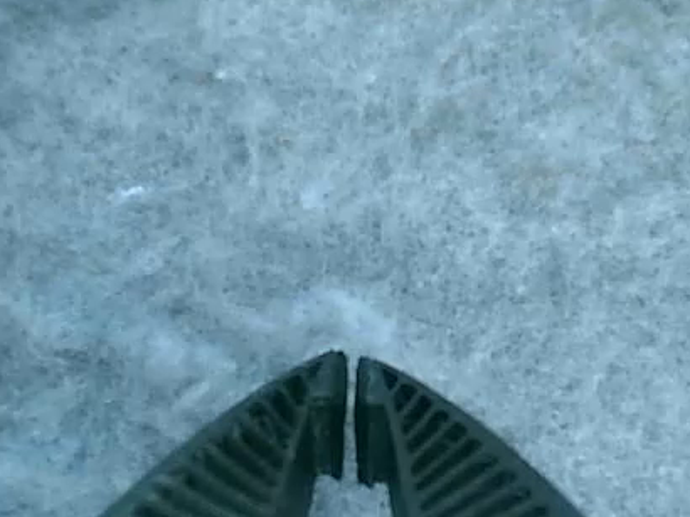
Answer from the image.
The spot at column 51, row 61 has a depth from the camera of 150 mm.
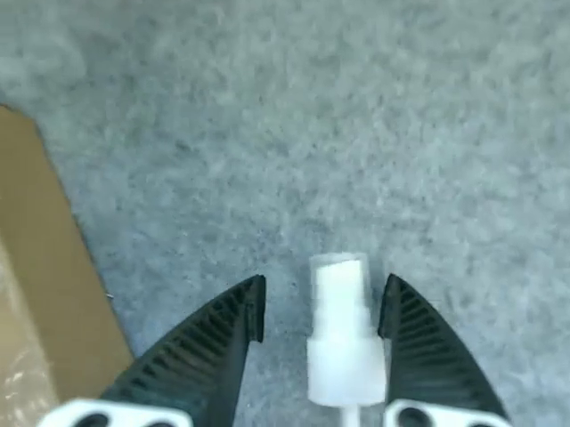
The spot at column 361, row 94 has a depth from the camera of 133 mm.
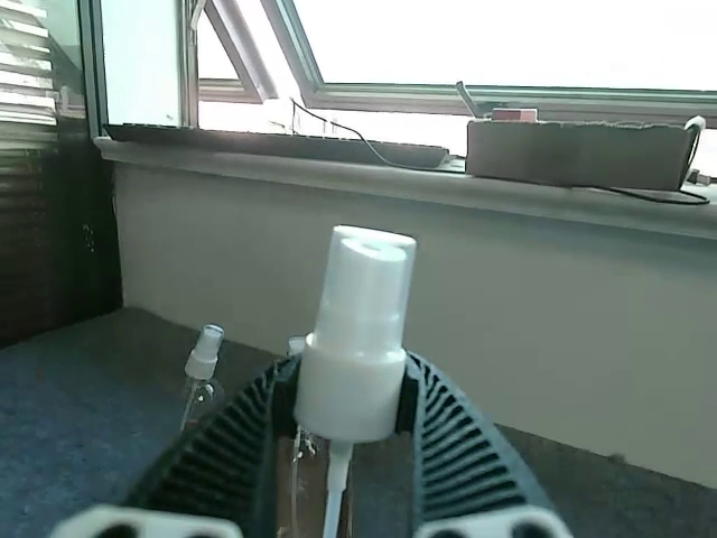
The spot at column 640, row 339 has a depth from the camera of 468 mm.
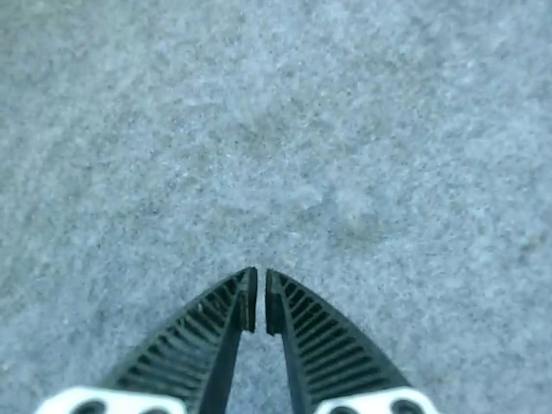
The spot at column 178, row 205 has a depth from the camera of 160 mm.
